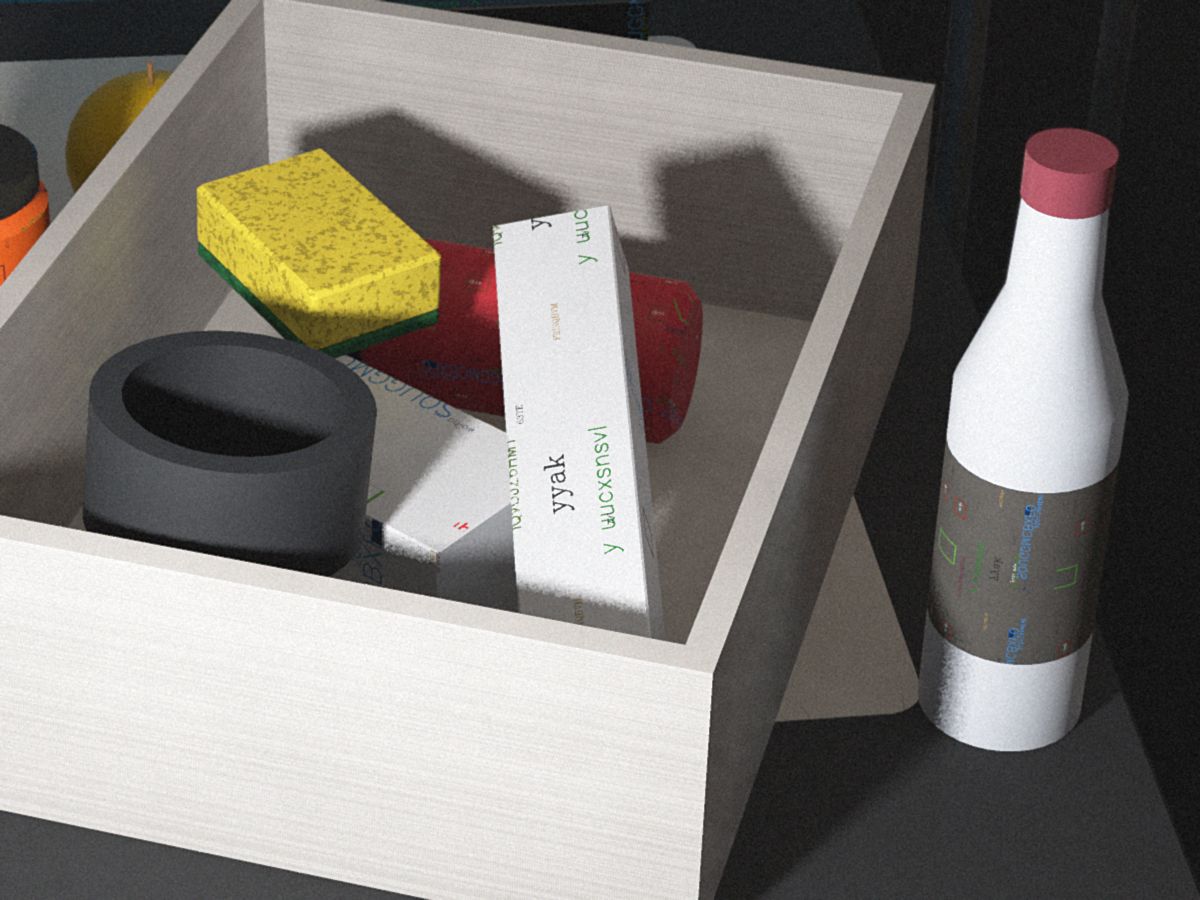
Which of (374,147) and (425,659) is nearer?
(425,659)

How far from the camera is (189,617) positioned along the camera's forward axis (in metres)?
1.012

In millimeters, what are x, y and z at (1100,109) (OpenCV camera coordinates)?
(429, -292, 2680)

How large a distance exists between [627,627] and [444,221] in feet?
1.244

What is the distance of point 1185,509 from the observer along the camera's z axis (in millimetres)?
2314

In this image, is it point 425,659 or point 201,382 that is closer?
point 425,659

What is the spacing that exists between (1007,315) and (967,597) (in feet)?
0.359

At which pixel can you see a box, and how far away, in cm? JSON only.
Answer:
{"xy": [576, 425], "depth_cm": 109.1}

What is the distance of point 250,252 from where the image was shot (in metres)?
1.190

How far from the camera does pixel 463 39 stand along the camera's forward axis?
51.93 inches

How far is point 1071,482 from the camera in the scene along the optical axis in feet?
3.477

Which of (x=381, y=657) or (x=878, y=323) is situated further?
(x=878, y=323)

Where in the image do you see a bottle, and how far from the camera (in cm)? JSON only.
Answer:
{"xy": [1029, 470], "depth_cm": 105.6}

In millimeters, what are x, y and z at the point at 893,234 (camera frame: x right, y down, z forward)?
(116, -85, 1234)

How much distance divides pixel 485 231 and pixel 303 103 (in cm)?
9.7

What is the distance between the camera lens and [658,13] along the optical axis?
62.71 inches

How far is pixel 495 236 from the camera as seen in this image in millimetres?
1150

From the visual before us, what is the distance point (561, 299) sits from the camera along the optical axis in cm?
112.6

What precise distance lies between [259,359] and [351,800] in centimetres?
16.4
